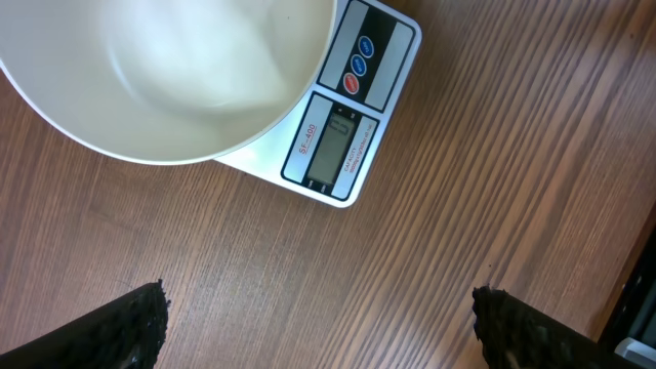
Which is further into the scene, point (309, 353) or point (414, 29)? Point (309, 353).
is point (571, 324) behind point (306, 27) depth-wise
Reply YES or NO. YES.
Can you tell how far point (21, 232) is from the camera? ~263 millimetres.
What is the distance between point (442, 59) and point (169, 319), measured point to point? ~311 millimetres.
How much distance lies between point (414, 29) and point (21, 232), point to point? ~347 millimetres.
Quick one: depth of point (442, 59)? ~267 millimetres.
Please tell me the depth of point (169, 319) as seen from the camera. ~277 millimetres.
